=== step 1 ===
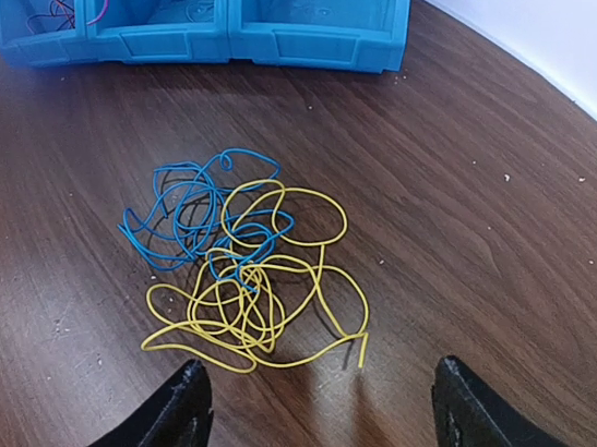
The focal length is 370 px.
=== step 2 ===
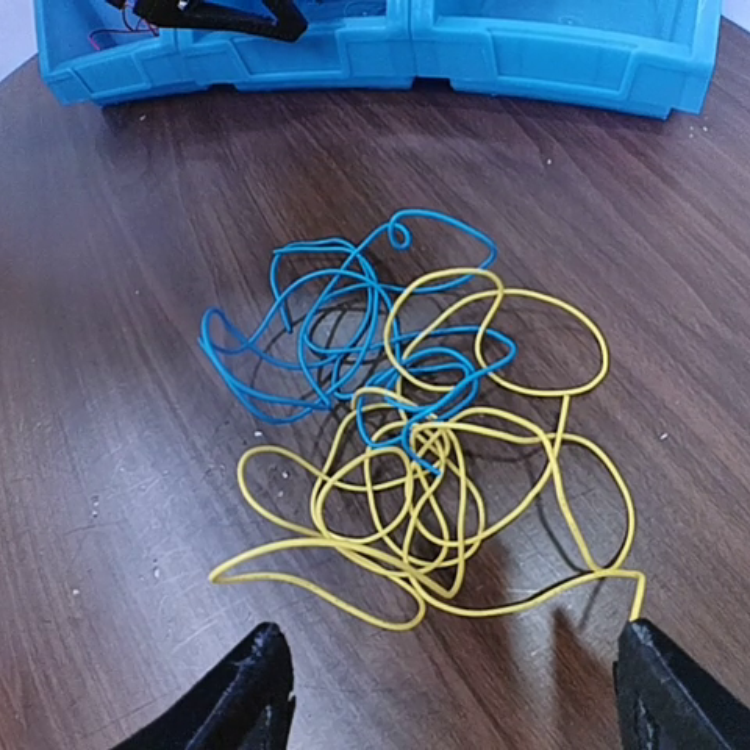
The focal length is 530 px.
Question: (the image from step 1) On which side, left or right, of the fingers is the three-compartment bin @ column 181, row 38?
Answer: left

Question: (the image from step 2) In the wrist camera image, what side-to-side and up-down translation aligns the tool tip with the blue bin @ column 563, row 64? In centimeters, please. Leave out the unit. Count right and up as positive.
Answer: [5.7, 13.5]

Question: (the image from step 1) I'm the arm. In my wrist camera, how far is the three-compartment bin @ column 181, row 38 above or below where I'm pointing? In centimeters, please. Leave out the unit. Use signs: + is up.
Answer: 8.5

